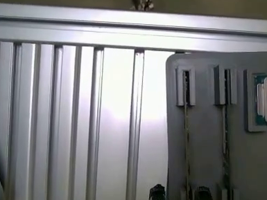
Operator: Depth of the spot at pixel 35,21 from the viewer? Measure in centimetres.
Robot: approx. 27.5 cm
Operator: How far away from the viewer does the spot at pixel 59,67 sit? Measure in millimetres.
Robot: approx. 273 mm
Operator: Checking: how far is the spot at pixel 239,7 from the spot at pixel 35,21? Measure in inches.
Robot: approx. 40.0 in
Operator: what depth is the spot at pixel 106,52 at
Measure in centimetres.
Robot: approx. 26.8 cm
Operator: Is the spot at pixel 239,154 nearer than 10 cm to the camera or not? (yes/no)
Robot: no
